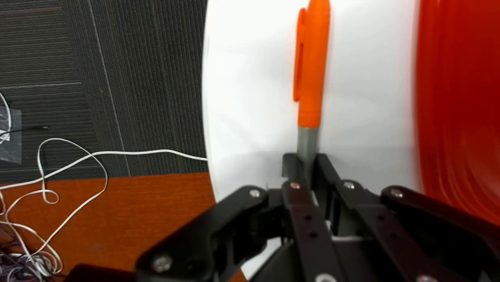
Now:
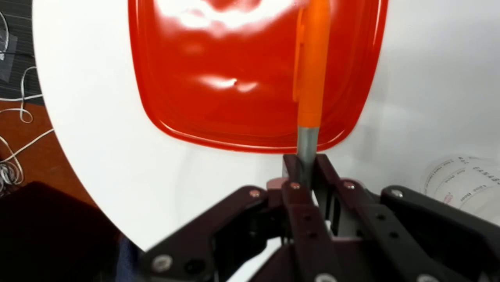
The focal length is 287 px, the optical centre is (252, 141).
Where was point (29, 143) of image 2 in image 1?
[60, 225]
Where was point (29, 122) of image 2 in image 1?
[56, 202]
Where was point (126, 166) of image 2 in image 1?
out of view
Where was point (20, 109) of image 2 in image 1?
[42, 190]
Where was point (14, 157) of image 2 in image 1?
[47, 245]
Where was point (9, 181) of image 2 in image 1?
[47, 273]
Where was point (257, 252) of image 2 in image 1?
on the gripper
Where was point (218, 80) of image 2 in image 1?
out of view
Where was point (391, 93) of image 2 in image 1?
out of view
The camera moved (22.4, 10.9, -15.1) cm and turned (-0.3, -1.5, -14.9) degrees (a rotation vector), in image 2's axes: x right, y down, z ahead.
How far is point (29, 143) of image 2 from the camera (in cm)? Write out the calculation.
In image 1: (60, 225)
Lens distortion: small
Corrected for the turn = (60, 225) rotated by (0.3, 1.5, 14.9) degrees = (56, 172)
Disparity in y = 172 - 143 = 29 px
Pixels from centre = 172 - 141 = 31 px
Depth = (focal length × move down - pixels from centre × move ahead) / disparity = (287 × 10.9 - 31 × (-15.1)) / 29 = (3128.3 - (-468.1)) / 29 = 3596.4 / 29 = 124.0 cm
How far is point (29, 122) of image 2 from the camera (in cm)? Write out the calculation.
In image 1: (56, 202)
Lens distortion: small
Corrected for the turn = (56, 202) rotated by (0.3, 1.5, 14.9) degrees = (58, 149)
Disparity in x = 58 - 29 = 29 px
Pixels from centre = 58 - 252 = -194 px
Depth = (focal length × move right - pixels from centre × move ahead) / disparity = (287 × 22.4 - (-194) × (-15.1)) / 29 = (6428.8 - 2929.4) / 29 = 3499.4 / 29 = 120.7 cm
